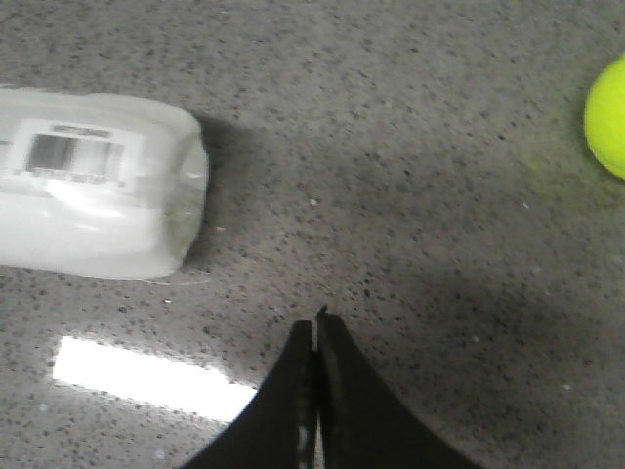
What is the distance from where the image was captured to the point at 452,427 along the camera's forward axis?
8.56 inches

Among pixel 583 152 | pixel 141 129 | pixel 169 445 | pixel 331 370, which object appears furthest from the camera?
pixel 583 152

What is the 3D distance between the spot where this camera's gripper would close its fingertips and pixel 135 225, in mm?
90

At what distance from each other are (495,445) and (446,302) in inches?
2.56

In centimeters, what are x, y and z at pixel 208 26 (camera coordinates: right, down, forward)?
(-5.3, -10.2, 25.2)

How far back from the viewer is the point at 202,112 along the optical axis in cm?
24.4

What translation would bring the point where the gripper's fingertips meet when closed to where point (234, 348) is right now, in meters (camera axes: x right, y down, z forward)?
(-0.038, 0.026, 0.108)

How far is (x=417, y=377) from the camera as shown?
22.1 cm

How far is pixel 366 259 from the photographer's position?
0.231 meters

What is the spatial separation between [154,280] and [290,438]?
17.7 cm

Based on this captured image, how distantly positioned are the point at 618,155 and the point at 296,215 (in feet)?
0.466

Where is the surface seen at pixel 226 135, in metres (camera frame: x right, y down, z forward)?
(-0.042, -0.044, 0.242)

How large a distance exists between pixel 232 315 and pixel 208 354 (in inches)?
0.82

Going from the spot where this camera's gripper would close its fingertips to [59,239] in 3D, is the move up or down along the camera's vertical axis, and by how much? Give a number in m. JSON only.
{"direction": "up", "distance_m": 0.026}

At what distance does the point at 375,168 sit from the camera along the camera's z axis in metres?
0.238

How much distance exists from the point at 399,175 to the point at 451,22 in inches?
3.40

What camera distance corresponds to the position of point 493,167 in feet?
0.780

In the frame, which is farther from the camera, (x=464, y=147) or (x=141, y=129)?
(x=464, y=147)

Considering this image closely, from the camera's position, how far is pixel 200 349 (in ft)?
0.737

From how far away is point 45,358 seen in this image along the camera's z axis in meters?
0.225

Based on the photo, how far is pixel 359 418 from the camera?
0.073 meters

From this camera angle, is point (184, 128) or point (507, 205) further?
point (507, 205)

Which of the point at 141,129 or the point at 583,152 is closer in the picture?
the point at 141,129

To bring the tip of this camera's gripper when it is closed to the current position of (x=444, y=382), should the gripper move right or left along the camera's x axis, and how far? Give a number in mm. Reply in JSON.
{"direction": "right", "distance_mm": 59}

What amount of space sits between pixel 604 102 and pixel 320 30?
5.37 inches

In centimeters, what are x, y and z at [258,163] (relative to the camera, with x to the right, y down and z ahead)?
(-2.5, -3.0, 24.0)

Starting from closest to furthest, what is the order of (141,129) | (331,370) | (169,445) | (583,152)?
(331,370) → (141,129) → (169,445) → (583,152)
